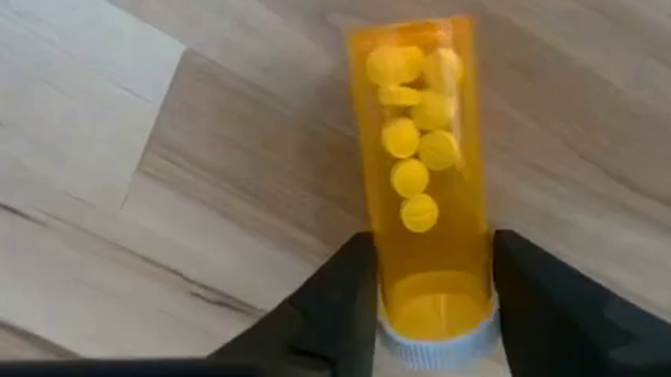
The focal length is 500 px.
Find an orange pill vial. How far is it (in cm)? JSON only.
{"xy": [414, 89], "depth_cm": 9.3}
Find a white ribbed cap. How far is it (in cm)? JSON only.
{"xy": [454, 352], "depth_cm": 9.8}
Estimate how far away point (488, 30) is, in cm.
10.1
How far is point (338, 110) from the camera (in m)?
0.108
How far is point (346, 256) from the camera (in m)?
0.091
